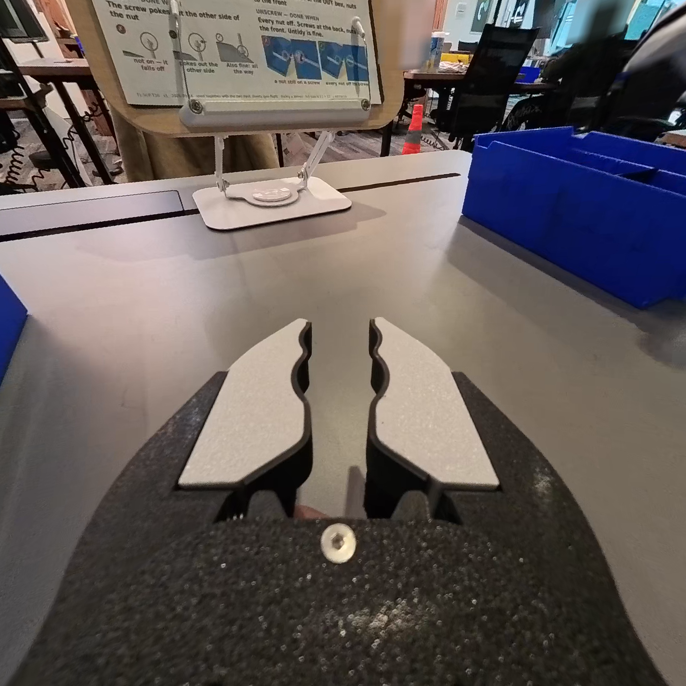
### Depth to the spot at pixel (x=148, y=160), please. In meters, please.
about 1.24 m

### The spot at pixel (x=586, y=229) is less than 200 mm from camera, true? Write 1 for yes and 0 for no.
0

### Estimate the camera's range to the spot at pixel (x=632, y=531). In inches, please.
about 6 in

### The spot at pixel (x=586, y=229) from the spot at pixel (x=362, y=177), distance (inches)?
about 16 in

